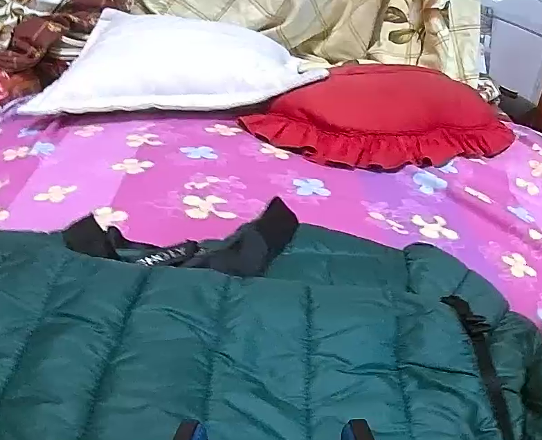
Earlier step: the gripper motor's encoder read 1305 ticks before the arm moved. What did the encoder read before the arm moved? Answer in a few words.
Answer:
1305 ticks
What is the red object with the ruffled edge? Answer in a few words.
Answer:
A pillow
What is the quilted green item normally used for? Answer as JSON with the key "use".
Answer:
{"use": "keeping the wearer warm"}
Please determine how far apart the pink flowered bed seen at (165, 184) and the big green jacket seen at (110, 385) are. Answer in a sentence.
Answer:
Going straight from the pink flowered bed seen at (165, 184) to the big green jacket seen at (110, 385) covers 11 inches.
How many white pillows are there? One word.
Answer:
One
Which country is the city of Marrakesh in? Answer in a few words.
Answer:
Morocco
